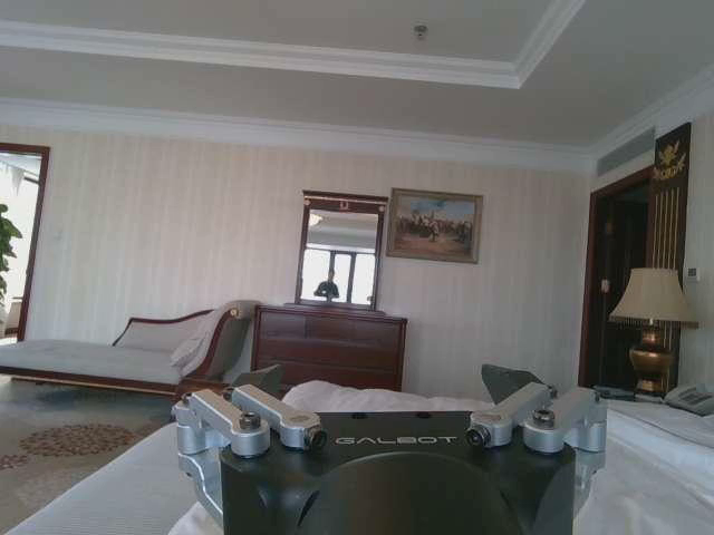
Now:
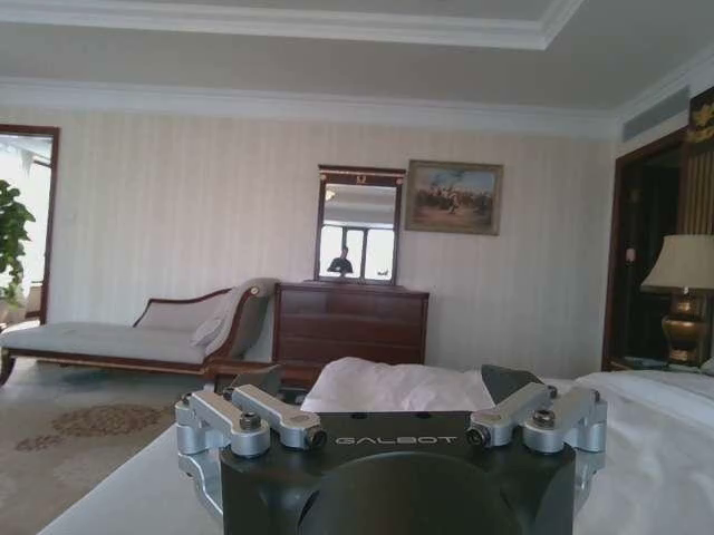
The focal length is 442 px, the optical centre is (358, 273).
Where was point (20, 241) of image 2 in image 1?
[5, 257]
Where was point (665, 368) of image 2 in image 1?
[631, 398]
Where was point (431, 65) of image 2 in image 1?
[412, 99]
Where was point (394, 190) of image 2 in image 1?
[376, 216]
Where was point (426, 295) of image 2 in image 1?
[404, 321]
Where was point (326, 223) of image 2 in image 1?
[309, 247]
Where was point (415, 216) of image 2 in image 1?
[396, 243]
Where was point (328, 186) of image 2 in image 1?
[312, 211]
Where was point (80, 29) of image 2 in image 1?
[74, 55]
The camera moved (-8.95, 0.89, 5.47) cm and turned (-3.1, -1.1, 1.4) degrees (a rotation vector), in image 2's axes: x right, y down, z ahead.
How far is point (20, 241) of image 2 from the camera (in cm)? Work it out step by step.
Match in image 1: (5, 257)
Lens distortion: small
Corrected for the turn = (5, 257) rotated by (3.1, 1.1, -1.4) degrees = (17, 242)
Parallax in x = 17 - 20 = -3 px, too small to triangulate
Depth by eye: about 445.9 cm
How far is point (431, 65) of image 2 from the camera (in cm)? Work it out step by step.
Match in image 1: (412, 99)
Lens distortion: small
Corrected for the turn = (412, 99) rotated by (3.1, 1.1, -1.4) degrees = (417, 69)
Parallax in x = 417 - 431 = -14 px
Pixels from centre = 417 - 358 = 59 px
Depth = (focal length * move right - pixels from centre * move ahead) / parallax = (442 * (-8.95) - 59 * 5.47) / (-14) = (-3955.9 - 322.73) / (-14) = -4278.63 / (-14) = 305.6 cm
